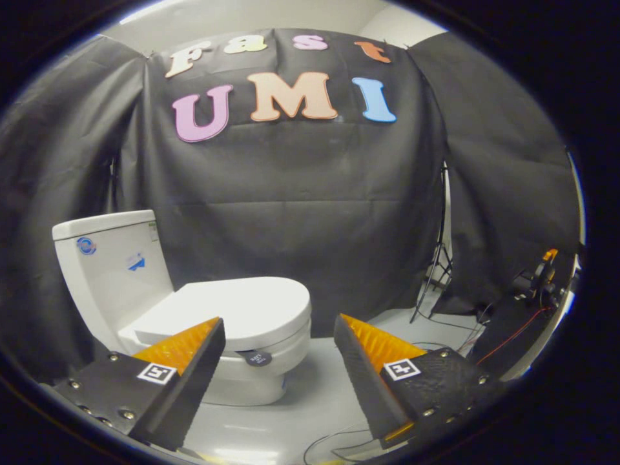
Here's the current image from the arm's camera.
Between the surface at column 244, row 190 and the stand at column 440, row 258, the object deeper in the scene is the stand at column 440, row 258.
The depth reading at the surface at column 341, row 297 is 87.5 centimeters.
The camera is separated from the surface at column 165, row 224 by 78.2 centimeters.
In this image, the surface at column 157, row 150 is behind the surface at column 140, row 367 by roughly 67.4 centimeters.
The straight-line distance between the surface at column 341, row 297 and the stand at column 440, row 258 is 64.0 centimeters.
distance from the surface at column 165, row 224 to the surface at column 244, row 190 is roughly 41.2 centimeters
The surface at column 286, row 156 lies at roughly 77.2 centimeters from the camera.
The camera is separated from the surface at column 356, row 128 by 76.8 centimeters.
